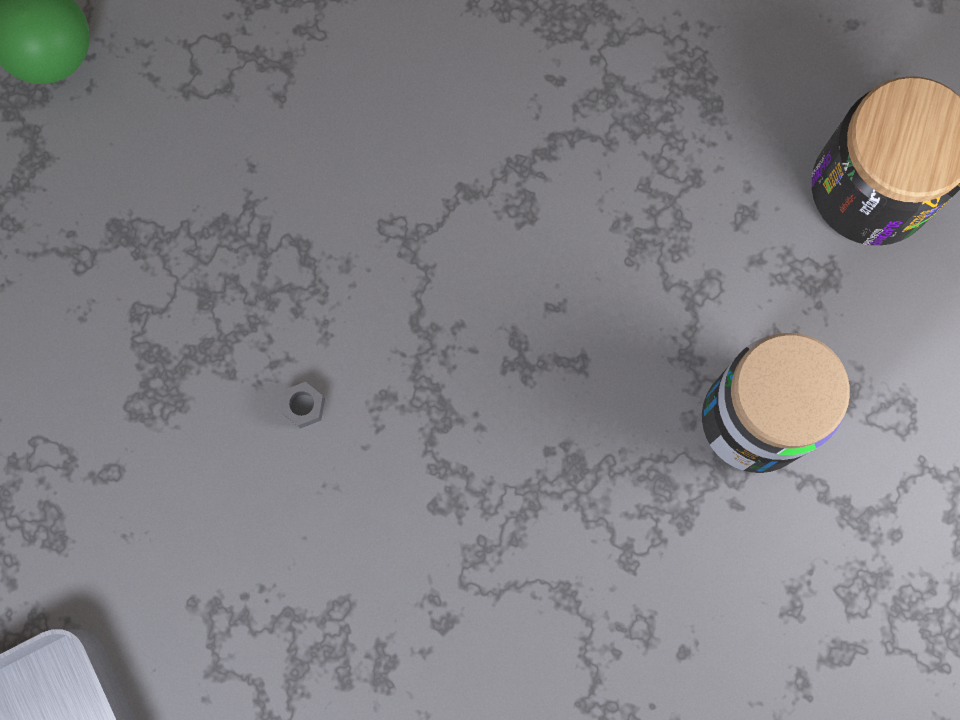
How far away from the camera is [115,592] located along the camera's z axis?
88.8 centimetres

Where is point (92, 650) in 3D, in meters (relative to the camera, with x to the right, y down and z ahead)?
(-0.242, 0.182, 0.854)

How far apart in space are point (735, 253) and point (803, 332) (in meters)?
0.070

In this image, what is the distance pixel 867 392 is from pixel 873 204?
131 mm

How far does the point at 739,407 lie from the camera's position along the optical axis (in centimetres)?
79.3

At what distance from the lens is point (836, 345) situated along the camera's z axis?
916 mm

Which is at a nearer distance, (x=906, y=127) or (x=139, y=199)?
(x=906, y=127)

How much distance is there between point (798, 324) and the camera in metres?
0.919

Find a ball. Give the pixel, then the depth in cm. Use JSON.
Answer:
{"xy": [42, 39], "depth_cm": 90.1}

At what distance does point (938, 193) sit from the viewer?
32.72 inches

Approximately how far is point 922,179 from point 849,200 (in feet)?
0.177

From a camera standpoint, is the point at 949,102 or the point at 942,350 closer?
the point at 949,102

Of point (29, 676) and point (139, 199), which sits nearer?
point (29, 676)

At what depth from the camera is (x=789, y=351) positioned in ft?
2.616

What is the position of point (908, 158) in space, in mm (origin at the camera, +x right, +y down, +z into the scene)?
(261, -123, 834)

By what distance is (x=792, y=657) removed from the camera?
2.873ft

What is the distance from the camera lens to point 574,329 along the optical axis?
92.0 centimetres

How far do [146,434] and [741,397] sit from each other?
1.286 feet
